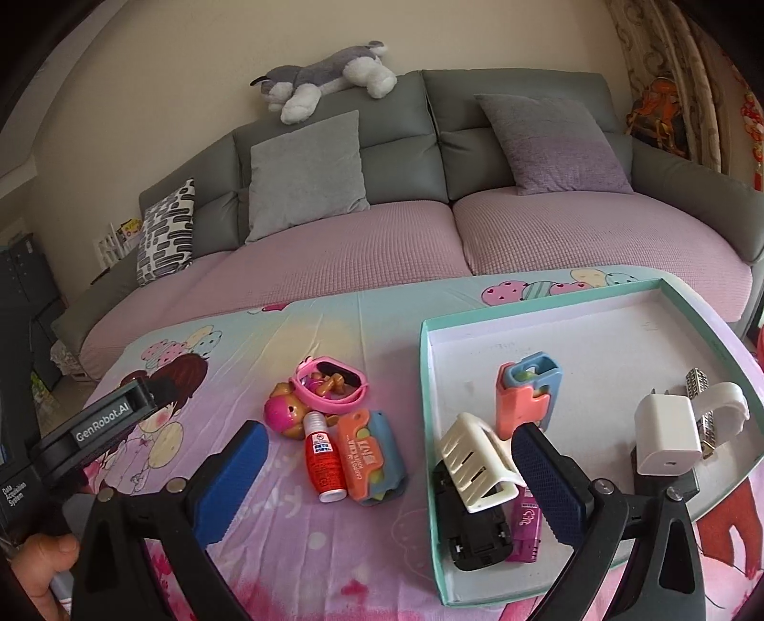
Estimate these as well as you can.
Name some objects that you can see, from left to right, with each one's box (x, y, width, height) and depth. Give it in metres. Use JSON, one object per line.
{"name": "gray and pink sofa", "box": [53, 69, 711, 309], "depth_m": 0.863}
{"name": "gray pillow", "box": [246, 110, 123, 133], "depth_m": 0.750}
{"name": "red glue bottle", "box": [303, 411, 44, 92], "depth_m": 0.194}
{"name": "white plastic holder", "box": [438, 412, 89, 101], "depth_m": 0.135}
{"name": "gray pillow", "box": [475, 94, 158, 101], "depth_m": 0.588}
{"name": "orange and blue toy", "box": [495, 352, 67, 88], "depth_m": 0.141}
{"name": "purple box", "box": [506, 488, 35, 75], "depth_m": 0.133}

